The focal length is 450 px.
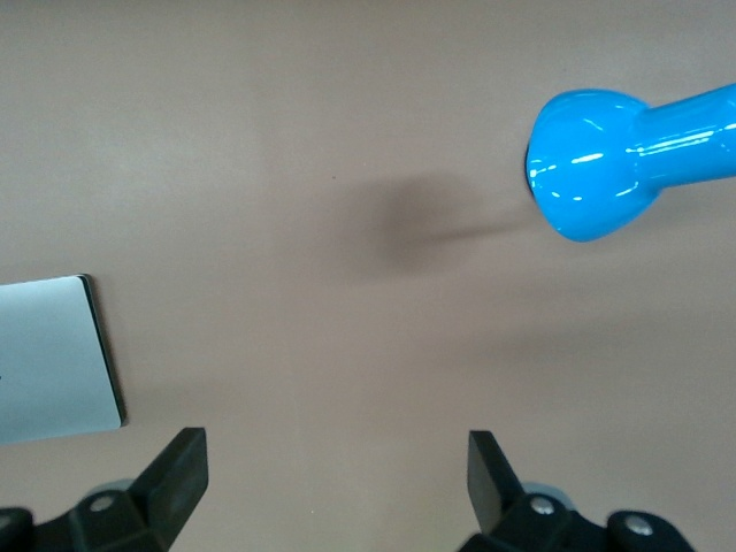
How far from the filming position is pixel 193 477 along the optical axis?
0.14 metres

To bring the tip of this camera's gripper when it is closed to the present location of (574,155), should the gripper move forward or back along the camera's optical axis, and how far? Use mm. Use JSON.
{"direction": "forward", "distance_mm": 150}

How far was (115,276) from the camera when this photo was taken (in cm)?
56.6

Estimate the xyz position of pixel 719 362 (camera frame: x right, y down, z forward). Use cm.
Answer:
(48.1, 11.8, 60.9)

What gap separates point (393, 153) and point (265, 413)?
383 mm

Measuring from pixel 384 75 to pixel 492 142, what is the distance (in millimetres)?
155

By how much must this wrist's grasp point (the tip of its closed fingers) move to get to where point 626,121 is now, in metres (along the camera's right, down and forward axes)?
(0.179, -0.163, 0.126)

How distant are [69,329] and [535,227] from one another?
2.014 ft

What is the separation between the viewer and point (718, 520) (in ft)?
2.13

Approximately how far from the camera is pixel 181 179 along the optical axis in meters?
0.55

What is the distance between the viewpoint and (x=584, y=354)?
0.60 metres

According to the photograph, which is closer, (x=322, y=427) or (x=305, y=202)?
(x=305, y=202)

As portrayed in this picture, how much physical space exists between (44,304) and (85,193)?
152 millimetres

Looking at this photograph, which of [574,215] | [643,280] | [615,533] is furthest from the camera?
[643,280]

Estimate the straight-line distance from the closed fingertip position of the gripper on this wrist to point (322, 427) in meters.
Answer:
0.47

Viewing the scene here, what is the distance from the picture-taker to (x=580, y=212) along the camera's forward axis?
1.060 ft

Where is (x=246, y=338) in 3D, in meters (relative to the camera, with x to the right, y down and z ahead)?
(-0.163, 0.080, 0.584)

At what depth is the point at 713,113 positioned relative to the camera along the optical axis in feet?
0.82

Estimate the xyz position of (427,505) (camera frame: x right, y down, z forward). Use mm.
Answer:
(81, 326, 634)

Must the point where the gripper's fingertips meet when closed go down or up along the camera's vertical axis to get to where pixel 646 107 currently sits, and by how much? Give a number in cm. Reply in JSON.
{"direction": "up", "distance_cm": 17.3}

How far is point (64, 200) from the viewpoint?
0.55m

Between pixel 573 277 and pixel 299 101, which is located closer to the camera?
pixel 299 101

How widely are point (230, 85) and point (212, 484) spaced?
53.1 centimetres

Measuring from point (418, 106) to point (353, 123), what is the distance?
0.08 metres

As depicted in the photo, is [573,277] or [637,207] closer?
[637,207]

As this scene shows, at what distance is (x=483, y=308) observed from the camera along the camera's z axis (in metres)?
0.59

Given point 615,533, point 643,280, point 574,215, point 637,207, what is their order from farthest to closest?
point 643,280 > point 574,215 > point 637,207 > point 615,533
